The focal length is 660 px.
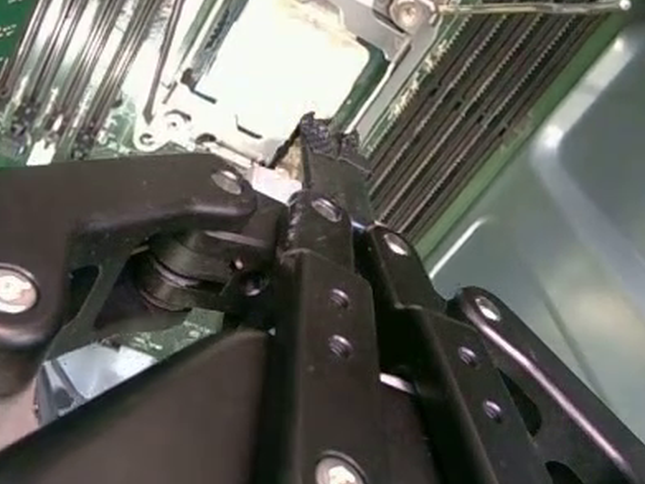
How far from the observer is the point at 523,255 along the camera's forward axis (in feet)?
0.729

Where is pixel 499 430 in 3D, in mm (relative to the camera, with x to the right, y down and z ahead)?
(22, 23, 84)

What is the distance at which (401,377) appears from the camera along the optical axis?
100 millimetres

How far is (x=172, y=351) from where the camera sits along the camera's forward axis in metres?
0.283

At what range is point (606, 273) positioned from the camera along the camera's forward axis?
0.625 ft

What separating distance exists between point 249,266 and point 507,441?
5.0 cm

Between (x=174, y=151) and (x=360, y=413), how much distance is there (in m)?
0.169

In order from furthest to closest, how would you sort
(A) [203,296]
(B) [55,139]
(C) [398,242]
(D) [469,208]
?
(D) [469,208] → (B) [55,139] → (C) [398,242] → (A) [203,296]

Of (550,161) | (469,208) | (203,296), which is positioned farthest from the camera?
(469,208)

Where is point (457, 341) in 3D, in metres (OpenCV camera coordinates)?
(0.020, 0.015, 0.100)

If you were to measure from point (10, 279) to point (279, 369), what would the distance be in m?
0.032

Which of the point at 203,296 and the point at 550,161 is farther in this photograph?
the point at 550,161

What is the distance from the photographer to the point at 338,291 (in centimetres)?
9.5

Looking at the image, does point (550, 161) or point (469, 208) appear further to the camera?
point (469, 208)

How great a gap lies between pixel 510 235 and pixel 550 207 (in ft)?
0.057

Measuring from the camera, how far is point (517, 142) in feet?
0.783

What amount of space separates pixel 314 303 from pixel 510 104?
163mm

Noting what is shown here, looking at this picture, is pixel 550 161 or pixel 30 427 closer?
pixel 30 427

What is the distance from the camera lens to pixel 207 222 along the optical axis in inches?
4.09

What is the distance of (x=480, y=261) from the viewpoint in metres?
0.241

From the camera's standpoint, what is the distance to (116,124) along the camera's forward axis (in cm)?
21.9

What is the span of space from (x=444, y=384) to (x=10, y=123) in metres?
0.172

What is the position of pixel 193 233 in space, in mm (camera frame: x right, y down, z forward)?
(-21, -1, 104)
